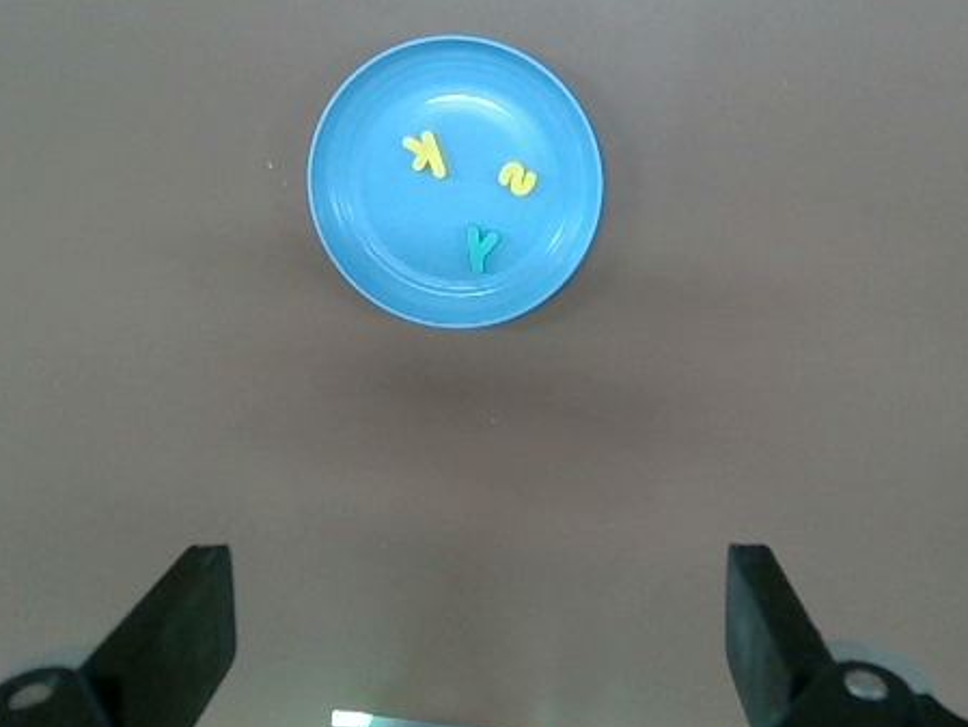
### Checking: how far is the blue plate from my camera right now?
579 millimetres.

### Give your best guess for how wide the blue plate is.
198 millimetres.

